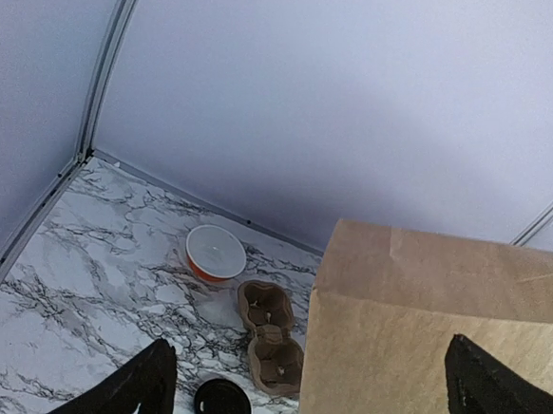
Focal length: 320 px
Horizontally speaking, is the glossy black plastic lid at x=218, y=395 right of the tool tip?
no

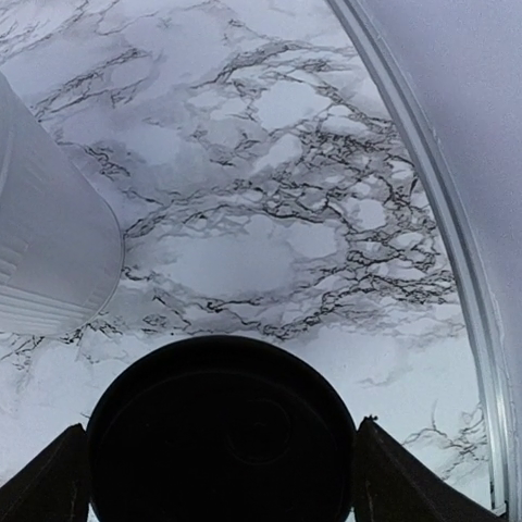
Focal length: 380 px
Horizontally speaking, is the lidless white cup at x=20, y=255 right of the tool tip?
no

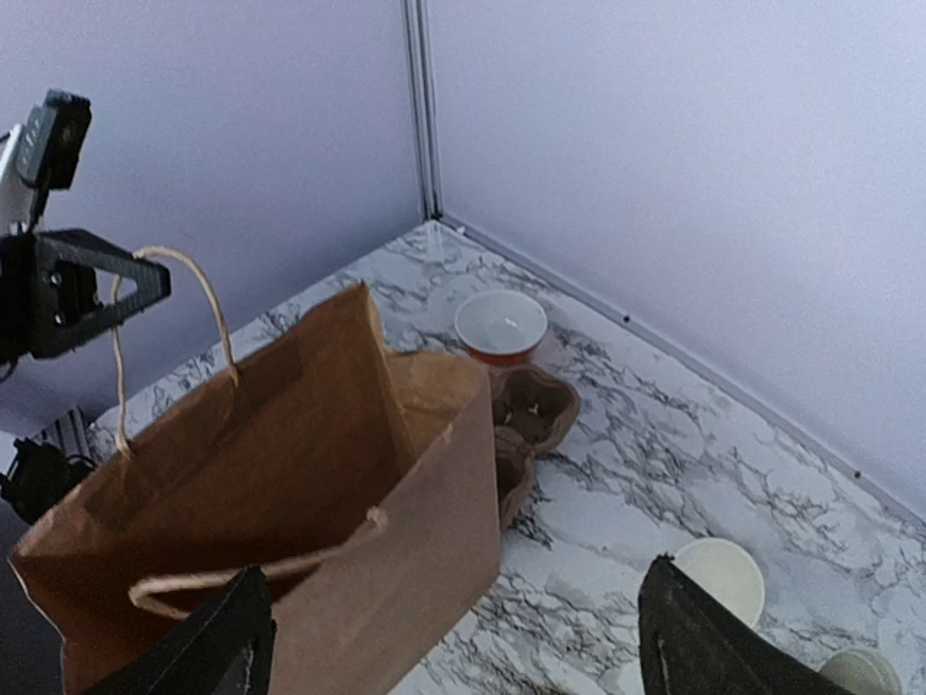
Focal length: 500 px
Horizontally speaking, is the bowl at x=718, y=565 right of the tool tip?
yes

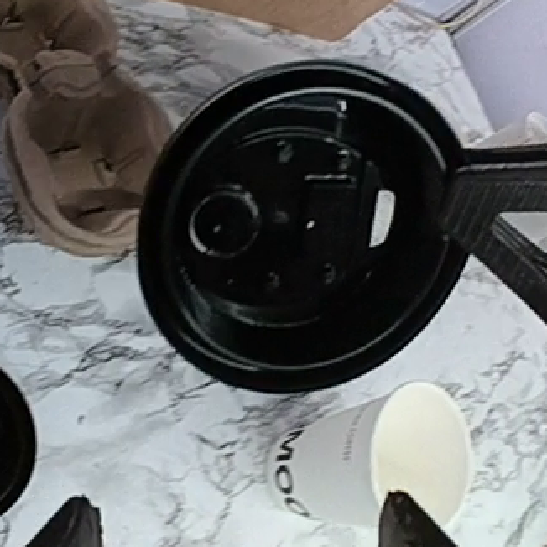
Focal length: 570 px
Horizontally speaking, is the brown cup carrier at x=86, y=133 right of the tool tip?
no

